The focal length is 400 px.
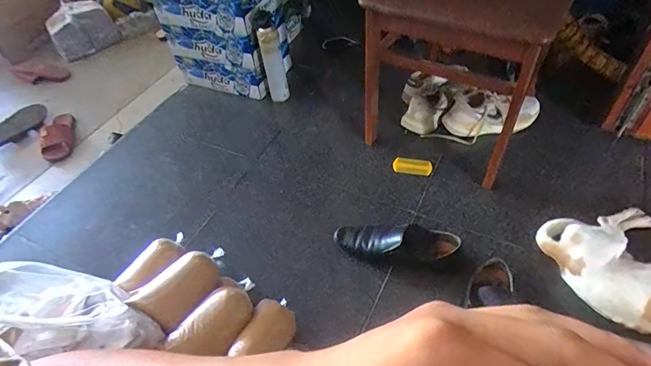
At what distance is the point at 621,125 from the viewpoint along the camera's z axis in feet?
3.805

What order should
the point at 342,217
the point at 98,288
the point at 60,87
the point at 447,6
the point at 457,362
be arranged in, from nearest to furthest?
the point at 457,362, the point at 98,288, the point at 342,217, the point at 447,6, the point at 60,87

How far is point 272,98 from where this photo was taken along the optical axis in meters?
1.512

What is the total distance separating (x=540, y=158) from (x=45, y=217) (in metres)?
1.424

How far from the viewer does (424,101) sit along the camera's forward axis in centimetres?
124.1

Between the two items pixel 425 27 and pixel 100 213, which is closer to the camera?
pixel 100 213

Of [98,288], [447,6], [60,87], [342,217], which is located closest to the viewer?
[98,288]

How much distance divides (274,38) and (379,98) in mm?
413

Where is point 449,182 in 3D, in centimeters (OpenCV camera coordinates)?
(34.9, -0.1, 113.8)

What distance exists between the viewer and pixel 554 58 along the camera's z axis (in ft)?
4.359

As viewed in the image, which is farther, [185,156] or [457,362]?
[185,156]

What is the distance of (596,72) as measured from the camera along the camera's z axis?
1.307 m

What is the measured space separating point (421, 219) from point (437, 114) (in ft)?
1.251

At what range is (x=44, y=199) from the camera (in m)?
1.204

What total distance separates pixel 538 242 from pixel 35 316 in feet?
3.483

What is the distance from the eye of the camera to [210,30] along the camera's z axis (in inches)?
54.33

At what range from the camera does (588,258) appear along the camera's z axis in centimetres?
83.6

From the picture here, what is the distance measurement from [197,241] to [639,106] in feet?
4.114

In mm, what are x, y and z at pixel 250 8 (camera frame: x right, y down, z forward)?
(-249, -578, 1339)

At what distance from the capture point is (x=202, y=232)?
1091 millimetres

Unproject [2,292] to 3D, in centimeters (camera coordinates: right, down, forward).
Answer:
(-65.0, 22.1, 81.4)

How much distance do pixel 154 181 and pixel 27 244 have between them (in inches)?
14.06

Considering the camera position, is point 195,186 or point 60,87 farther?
point 60,87
